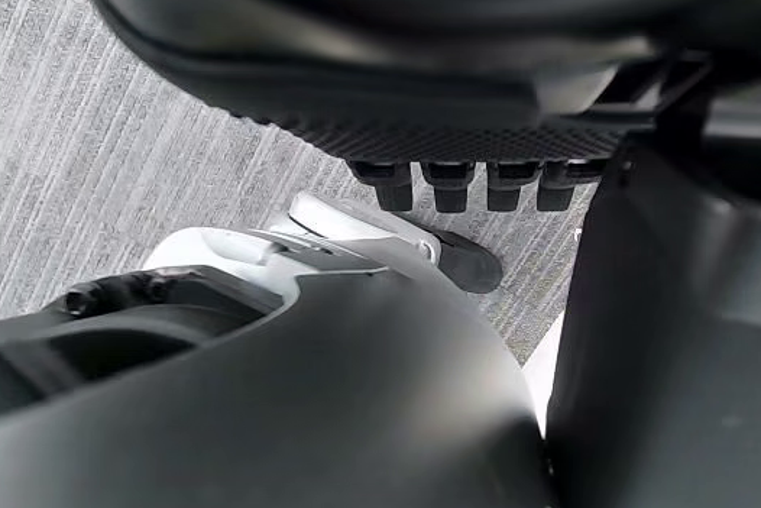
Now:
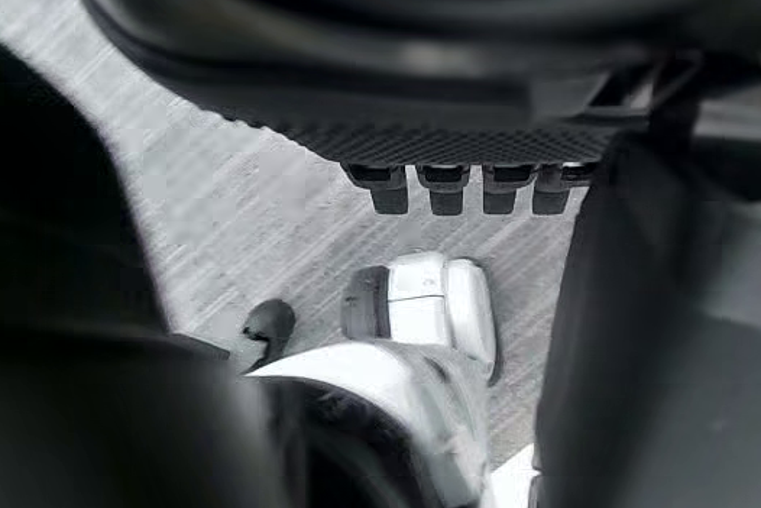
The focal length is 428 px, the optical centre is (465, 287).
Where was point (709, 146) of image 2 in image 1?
on the gripper
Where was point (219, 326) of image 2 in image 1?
hidden
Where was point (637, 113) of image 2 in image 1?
on the gripper
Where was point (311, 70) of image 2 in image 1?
on the gripper
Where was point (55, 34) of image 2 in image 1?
out of view
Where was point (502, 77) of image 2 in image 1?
on the gripper
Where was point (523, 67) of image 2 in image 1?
on the gripper
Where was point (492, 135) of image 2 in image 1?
on the gripper
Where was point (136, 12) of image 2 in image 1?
on the gripper
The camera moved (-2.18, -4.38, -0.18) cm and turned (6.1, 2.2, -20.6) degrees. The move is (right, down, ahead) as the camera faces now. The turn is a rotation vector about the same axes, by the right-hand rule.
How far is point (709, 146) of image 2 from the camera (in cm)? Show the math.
Same point in image 1: it moves with the camera, so can't triangulate
Depth by eye ≈ 4.7 cm
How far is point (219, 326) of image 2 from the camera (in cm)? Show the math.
Same point in image 1: hidden, so can't triangulate
Depth by eye ≈ 63.5 cm
